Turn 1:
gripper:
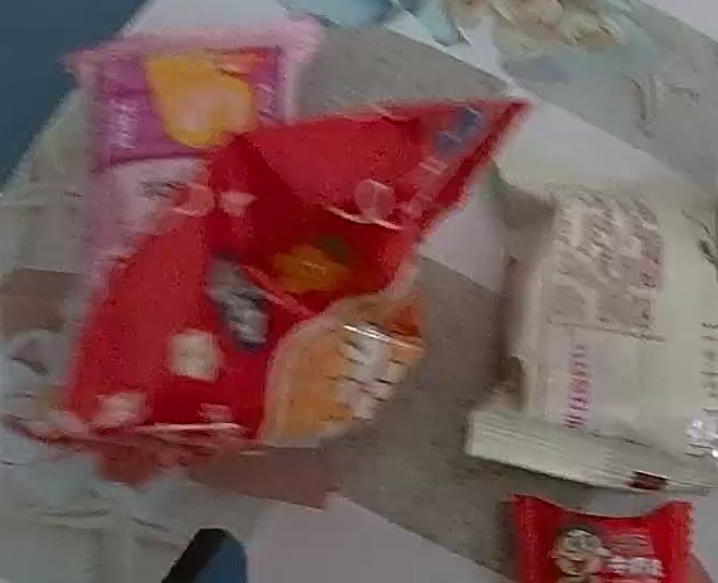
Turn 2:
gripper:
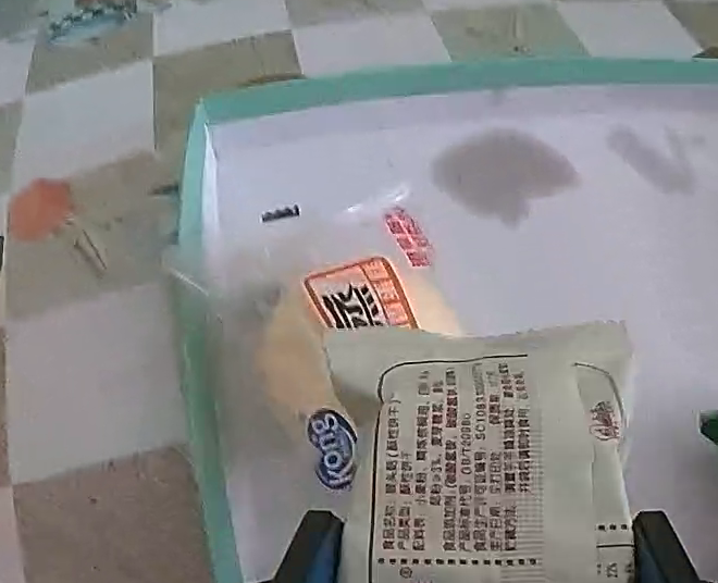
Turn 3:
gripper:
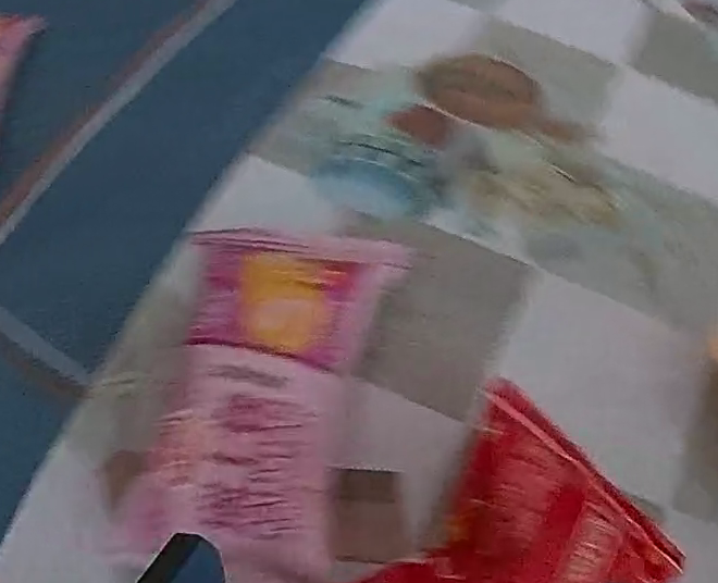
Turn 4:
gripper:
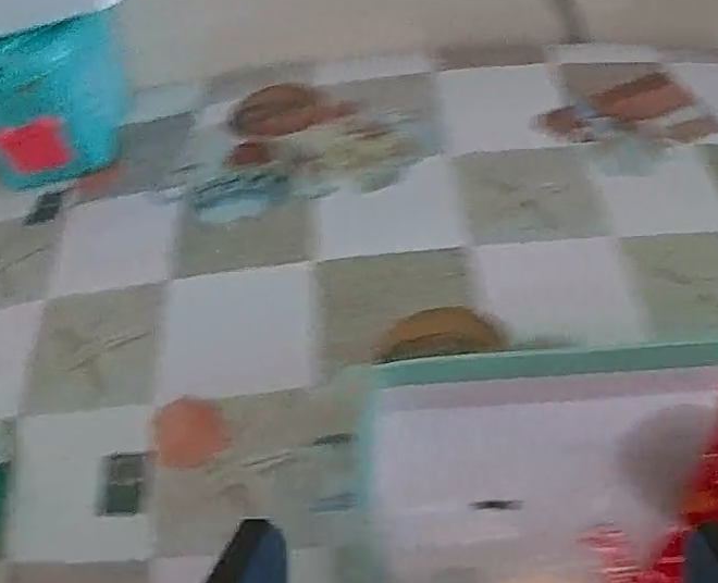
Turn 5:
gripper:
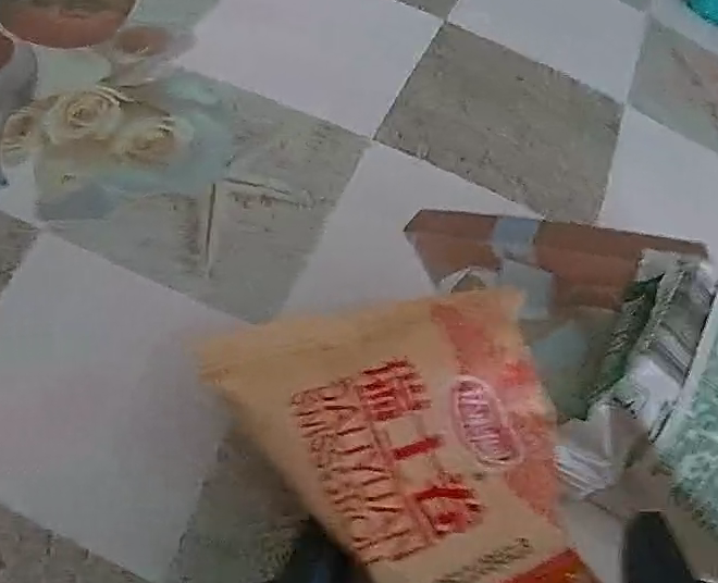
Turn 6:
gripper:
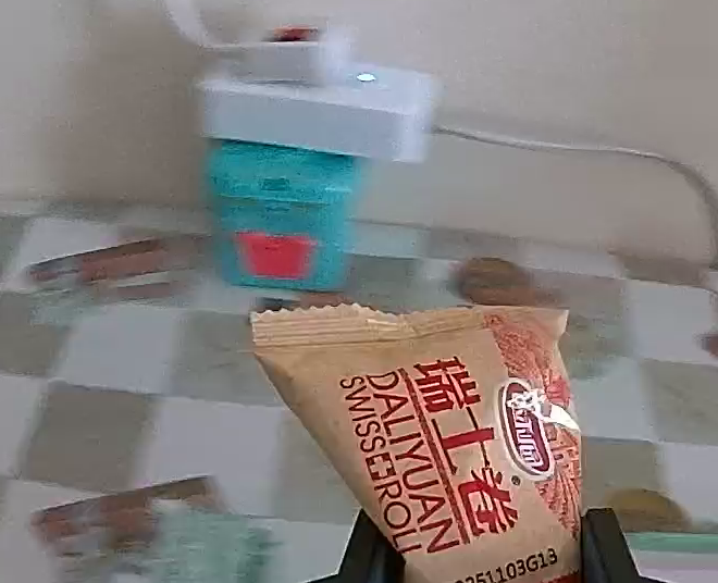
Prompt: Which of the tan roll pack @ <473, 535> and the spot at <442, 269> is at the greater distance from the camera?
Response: The spot at <442, 269>.

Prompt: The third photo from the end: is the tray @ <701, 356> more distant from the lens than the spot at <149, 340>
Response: No.

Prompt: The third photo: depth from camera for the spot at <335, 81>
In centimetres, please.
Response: 27.0 cm.

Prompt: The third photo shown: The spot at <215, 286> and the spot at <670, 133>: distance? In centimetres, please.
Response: 19.3 cm.

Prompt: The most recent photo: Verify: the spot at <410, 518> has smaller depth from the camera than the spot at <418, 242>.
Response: Yes.

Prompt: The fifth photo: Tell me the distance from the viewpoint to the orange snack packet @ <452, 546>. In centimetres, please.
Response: 10.3 cm.

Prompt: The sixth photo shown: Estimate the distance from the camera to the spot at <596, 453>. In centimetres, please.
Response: 32.4 cm.

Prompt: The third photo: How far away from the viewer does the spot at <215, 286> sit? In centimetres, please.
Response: 18.2 cm.

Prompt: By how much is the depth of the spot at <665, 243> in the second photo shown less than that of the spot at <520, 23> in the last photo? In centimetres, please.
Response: 10.5 cm.

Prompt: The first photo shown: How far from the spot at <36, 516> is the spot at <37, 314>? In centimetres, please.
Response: 5.1 cm.

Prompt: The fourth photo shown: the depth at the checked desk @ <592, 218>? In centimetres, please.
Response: 29.3 cm.

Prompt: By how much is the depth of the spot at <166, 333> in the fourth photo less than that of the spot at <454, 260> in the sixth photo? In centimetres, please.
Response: 14.6 cm.

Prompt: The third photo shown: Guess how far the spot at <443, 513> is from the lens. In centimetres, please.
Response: 18.0 cm.

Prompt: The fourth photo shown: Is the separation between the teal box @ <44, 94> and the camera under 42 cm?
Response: Yes.

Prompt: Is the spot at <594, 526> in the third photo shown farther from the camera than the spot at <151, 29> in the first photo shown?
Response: No.

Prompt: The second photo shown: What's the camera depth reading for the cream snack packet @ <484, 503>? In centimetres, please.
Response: 10.6 cm.

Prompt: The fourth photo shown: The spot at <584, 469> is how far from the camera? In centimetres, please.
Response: 21.9 cm.

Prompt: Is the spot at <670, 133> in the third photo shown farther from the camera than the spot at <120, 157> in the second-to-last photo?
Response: Yes.

